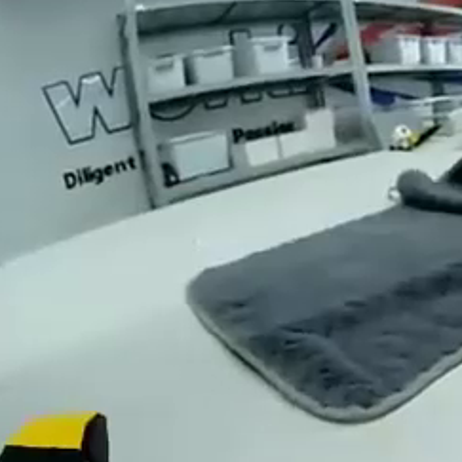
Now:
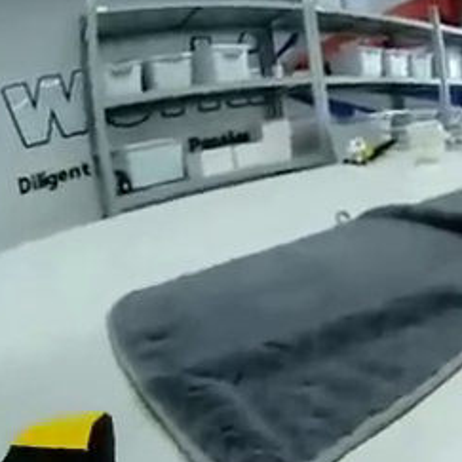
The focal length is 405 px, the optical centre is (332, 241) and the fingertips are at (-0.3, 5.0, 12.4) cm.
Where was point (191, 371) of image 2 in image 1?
[285, 328]
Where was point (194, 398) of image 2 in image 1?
[291, 349]
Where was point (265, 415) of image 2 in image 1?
[354, 359]
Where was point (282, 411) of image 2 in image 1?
[368, 355]
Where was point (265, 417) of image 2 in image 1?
[355, 360]
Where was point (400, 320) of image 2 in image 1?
[461, 281]
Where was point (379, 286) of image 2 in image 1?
[440, 254]
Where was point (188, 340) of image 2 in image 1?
[271, 305]
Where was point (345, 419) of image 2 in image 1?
[423, 358]
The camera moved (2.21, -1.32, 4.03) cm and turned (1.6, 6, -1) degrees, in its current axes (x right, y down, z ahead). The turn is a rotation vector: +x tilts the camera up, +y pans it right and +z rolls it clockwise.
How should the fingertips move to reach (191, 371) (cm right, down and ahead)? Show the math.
Match in image 1: (285, 328)
Lens distortion: too large to triangulate
Estimated depth ≈ 23.8 cm
Right of the camera ≈ -9.1 cm
Down from the camera ≈ 8.3 cm
Offset = (right, down, depth) − fingertips = (-9.1, 8.3, 23.8) − (-0.3, 5.0, 12.4) = (-8.8, 3.3, 11.4) cm
Between the fingers? no
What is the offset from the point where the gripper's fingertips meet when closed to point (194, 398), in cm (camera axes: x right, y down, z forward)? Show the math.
Match in image 1: (291, 349)
Lens distortion: too large to triangulate
Estimated depth ≈ 21.1 cm
Right of the camera ≈ -7.9 cm
Down from the camera ≈ 9.1 cm
Offset = (right, down, depth) − fingertips = (-7.9, 9.1, 21.1) − (-0.3, 5.0, 12.4) = (-7.6, 4.1, 8.7) cm
Between the fingers? no
